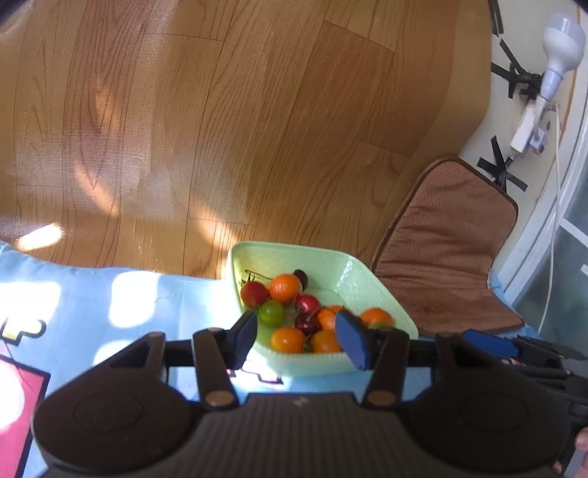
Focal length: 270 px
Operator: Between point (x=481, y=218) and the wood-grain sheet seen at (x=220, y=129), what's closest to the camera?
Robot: the wood-grain sheet seen at (x=220, y=129)
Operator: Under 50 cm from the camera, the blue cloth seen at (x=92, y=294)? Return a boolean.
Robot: true
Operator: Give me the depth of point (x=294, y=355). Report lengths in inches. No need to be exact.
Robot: around 7 in
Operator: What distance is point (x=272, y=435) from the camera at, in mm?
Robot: around 46 mm
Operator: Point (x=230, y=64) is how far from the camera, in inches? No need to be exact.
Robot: around 9 in
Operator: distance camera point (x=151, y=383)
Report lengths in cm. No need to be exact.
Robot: around 6 cm
